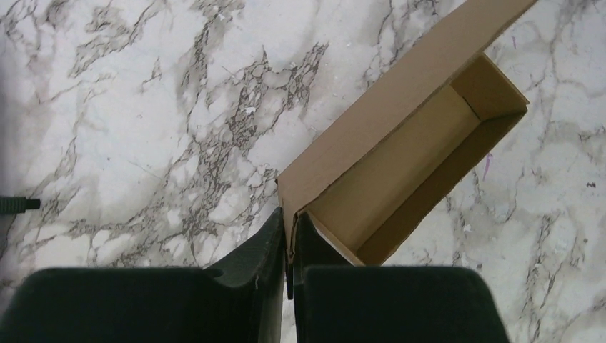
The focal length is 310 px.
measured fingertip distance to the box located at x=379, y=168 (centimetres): 14
